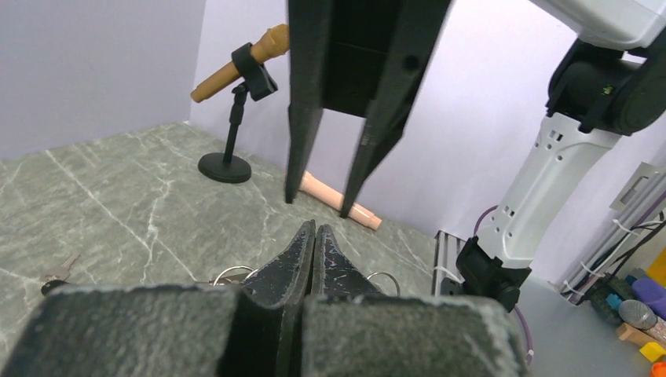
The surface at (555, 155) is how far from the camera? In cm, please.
37.8 centimeters
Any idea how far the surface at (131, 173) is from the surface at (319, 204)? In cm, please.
36.1 centimeters
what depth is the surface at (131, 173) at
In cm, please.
60.8 centimeters
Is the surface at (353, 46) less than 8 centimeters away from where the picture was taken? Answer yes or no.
no
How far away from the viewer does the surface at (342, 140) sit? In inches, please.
31.2 inches
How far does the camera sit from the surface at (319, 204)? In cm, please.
73.0 centimeters
